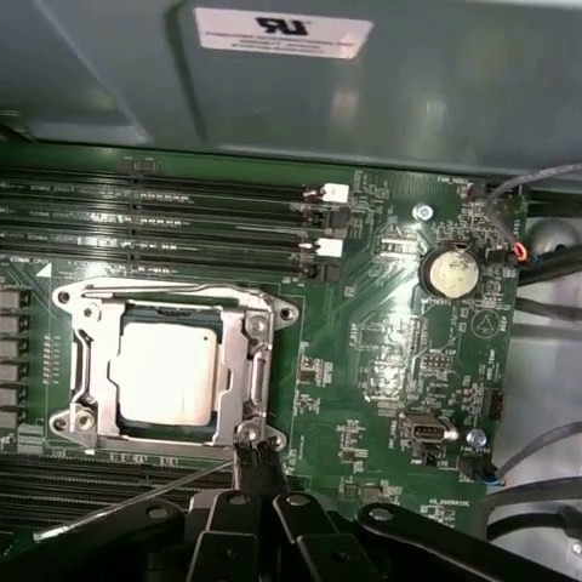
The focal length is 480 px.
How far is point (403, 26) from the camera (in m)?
0.080
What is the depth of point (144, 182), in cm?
19.5
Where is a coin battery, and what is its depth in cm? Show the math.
Pixel: (449, 272)
Edges: (418, 270), (480, 270)
Size in pixels = 480 − 418 = 62 px
Physical size ≈ 2.4 cm
Distance = focal length × physical size ÷ size in pixels = 480 × 2.4 ÷ 62 = 18.6 cm
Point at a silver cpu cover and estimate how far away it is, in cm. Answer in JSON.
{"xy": [257, 364], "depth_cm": 19.8}
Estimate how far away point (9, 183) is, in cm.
19.5
